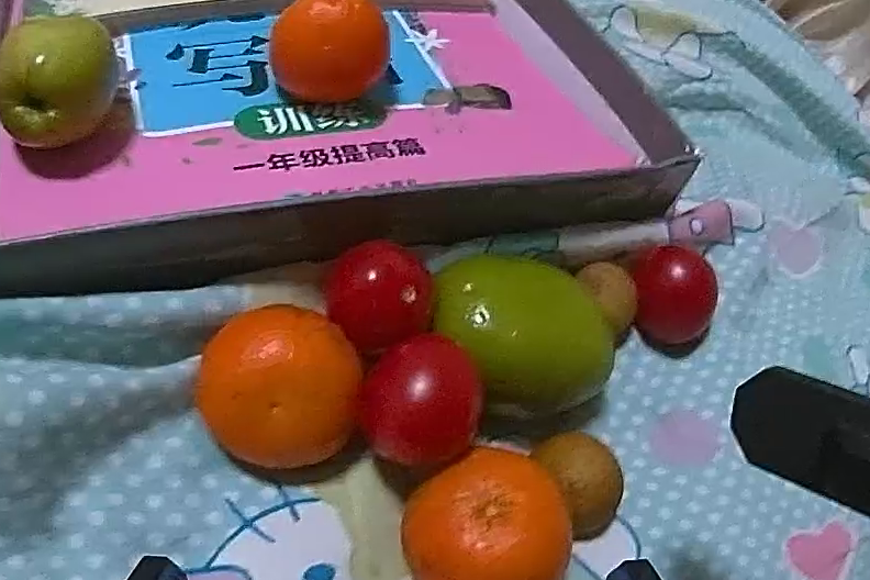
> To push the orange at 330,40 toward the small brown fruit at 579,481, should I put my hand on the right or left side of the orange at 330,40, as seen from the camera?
Left.
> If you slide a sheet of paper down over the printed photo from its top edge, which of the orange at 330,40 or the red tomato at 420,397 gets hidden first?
The orange.
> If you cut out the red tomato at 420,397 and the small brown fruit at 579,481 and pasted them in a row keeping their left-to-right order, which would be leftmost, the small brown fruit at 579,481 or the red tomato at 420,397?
The red tomato.
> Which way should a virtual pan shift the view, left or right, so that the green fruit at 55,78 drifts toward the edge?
Right.
